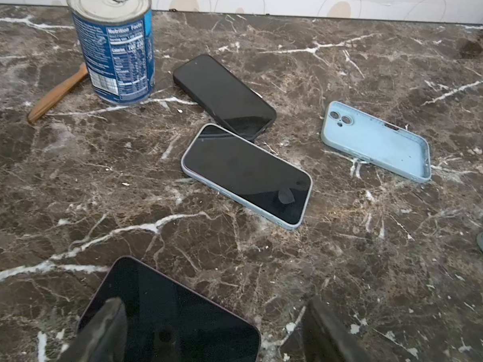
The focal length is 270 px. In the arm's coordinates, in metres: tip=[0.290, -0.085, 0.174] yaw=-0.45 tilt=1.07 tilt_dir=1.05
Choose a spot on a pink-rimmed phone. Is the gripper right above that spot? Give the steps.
Pink-rimmed phone: at (185, 309)
Spot straight below the gripper: (186, 342)
Offset right in the picture ≈ -0.002 m
Offset up in the picture ≈ 0.023 m
Picture right, in the arm's axes = (cos(yaw), sin(yaw)) = (cos(-0.45), sin(-0.45)) = (0.900, -0.435)
Picture up, in the arm's axes = (-sin(yaw), cos(yaw)) = (0.435, 0.900)
Move = offset right · picture right + offset up · picture up = -0.002 · (0.900, -0.435) + 0.023 · (0.435, 0.900) = (0.008, 0.022) m
Target = tip + move = (0.290, -0.085) + (0.008, 0.022) = (0.298, -0.063) m
Distance to move = √(0.008² + 0.022²) = 0.023 m
Lined up (within 0.02 m)? 0.023 ≥ 0.02, so no
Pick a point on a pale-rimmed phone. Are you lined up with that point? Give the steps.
Pale-rimmed phone: at (245, 175)
Spot straight below the gripper: (186, 342)
Offset right in the picture ≈ 0.061 m
Offset up in the picture ≈ 0.155 m
Picture right, in the arm's axes = (cos(yaw), sin(yaw)) = (cos(-0.45), sin(-0.45)) = (0.900, -0.435)
Picture up, in the arm's axes = (-sin(yaw), cos(yaw)) = (0.435, 0.900)
Move = offset right · picture right + offset up · picture up = 0.061 · (0.900, -0.435) + 0.155 · (0.435, 0.900) = (0.122, 0.113) m
Target = tip + move = (0.290, -0.085) + (0.122, 0.113) = (0.412, 0.028) m
Distance to move = √(0.122² + 0.113²) = 0.166 m
Lined up (within 0.02 m)? 0.166 ≥ 0.02, so no
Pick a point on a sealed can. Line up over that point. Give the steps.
Sealed can: at (113, 43)
Spot straight below the gripper: (186, 342)
Offset right in the picture ≈ -0.092 m
Offset up in the picture ≈ 0.243 m
Picture right, in the arm's axes = (cos(yaw), sin(yaw)) = (cos(-0.45), sin(-0.45)) = (0.900, -0.435)
Picture up, in the arm's axes = (-sin(yaw), cos(yaw)) = (0.435, 0.900)
Move = offset right · picture right + offset up · picture up = -0.092 · (0.900, -0.435) + 0.243 · (0.435, 0.900) = (0.023, 0.259) m
Target = tip + move = (0.290, -0.085) + (0.023, 0.259) = (0.313, 0.174) m
Distance to move = √(0.023² + 0.259²) = 0.260 m
Lined up already (within 0.02 m)? 0.260 ≥ 0.02, so no
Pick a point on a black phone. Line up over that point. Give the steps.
Black phone: at (223, 95)
Spot straight below the gripper: (186, 342)
Offset right in the picture ≈ 0.038 m
Offset up in the picture ≈ 0.277 m
Picture right, in the arm's axes = (cos(yaw), sin(yaw)) = (cos(-0.45), sin(-0.45)) = (0.900, -0.435)
Picture up, in the arm's axes = (-sin(yaw), cos(yaw)) = (0.435, 0.900)
Move = offset right · picture right + offset up · picture up = 0.038 · (0.900, -0.435) + 0.277 · (0.435, 0.900) = (0.155, 0.233) m
Target = tip + move = (0.290, -0.085) + (0.155, 0.233) = (0.445, 0.148) m
Distance to move = √(0.155² + 0.233²) = 0.280 m
Lined up already (within 0.02 m)? 0.280 ≥ 0.02, so no
